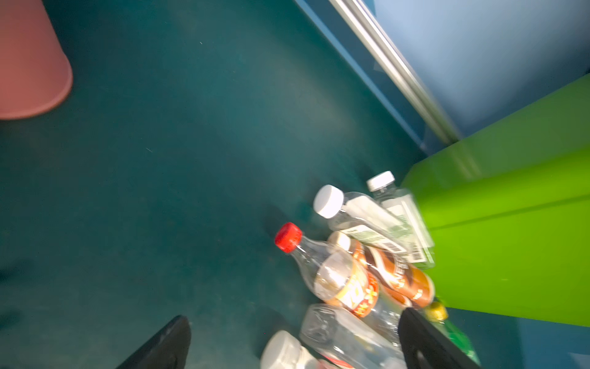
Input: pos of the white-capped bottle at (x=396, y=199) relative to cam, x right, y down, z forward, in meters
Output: (0.165, 0.000, 0.319)
